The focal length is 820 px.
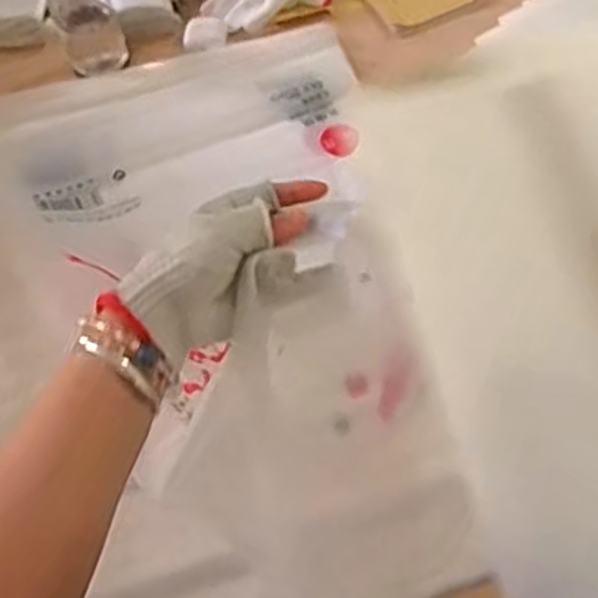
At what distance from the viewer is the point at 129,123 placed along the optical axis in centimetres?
85.0

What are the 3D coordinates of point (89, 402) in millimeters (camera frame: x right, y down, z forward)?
(-105, 49, 435)

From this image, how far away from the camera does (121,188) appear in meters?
0.815

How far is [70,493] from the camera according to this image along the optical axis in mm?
421

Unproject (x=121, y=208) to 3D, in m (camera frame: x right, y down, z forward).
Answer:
(-0.170, -0.089, 0.800)

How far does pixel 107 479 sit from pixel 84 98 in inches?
21.29

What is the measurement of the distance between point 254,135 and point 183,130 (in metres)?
0.074

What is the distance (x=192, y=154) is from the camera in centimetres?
83.2

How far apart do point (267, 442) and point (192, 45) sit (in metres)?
0.478

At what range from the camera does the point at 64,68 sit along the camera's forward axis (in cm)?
94.5

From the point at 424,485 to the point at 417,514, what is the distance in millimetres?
23

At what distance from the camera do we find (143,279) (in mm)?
470

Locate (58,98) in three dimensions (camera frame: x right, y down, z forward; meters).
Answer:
(-0.258, -0.216, 0.872)

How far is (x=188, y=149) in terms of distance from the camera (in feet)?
2.742

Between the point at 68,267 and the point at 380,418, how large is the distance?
30.0 centimetres

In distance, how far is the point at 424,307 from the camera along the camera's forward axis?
1.260 ft

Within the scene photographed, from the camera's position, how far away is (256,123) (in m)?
0.841
